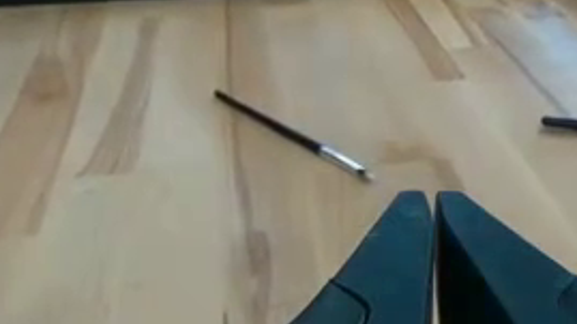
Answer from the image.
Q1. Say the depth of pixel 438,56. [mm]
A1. Pixel 438,56 sits about 515 millimetres away.

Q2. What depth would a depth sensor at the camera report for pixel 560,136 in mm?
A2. About 414 millimetres from the camera.

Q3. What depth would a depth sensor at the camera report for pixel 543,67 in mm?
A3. It's 495 millimetres away.

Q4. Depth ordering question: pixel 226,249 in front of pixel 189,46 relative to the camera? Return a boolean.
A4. True

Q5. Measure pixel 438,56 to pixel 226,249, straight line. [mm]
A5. Around 253 millimetres.

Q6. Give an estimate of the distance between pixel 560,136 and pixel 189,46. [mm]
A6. About 285 millimetres.

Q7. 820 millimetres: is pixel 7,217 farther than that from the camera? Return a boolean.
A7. False

